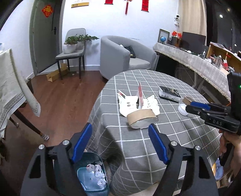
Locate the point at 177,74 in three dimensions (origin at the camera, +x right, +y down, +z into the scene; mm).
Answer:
(1118, -497, 1498)

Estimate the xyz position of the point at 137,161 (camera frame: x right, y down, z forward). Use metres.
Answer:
(0.029, 0.099, 0.123)

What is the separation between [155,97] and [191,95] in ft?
0.712

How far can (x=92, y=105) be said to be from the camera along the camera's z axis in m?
0.937

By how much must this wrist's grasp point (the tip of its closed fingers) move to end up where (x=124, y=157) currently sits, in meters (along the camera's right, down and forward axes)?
(0.008, 0.062, 0.005)

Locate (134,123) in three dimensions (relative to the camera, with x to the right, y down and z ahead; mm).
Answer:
(27, 42, 158)

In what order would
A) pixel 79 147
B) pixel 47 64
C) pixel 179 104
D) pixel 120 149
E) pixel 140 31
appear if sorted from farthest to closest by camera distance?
pixel 47 64 > pixel 140 31 > pixel 179 104 > pixel 120 149 > pixel 79 147

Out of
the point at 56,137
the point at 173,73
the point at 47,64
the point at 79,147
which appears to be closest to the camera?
the point at 79,147

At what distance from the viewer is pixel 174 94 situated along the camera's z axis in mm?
256

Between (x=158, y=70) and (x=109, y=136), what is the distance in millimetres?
1665

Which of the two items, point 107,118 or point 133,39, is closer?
point 107,118

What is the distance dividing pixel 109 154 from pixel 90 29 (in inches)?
66.25

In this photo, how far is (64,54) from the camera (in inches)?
40.51

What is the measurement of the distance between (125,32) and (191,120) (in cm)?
162.3

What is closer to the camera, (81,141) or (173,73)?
(81,141)

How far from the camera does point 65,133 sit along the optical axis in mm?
648

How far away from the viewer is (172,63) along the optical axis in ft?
4.743

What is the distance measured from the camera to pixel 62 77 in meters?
1.332

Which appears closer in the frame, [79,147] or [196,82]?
[79,147]

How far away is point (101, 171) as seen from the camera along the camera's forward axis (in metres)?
0.438

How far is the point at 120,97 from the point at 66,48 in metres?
1.292

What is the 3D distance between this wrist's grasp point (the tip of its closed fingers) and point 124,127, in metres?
0.049

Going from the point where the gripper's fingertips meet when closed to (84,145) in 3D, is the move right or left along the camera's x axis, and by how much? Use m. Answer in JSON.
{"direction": "left", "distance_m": 0.037}

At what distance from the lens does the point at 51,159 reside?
53 mm

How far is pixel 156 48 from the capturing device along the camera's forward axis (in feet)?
4.702

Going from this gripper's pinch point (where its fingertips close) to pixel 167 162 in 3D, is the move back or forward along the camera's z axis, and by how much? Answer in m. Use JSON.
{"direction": "back", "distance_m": 0.076}

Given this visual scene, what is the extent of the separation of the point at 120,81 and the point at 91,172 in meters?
0.574
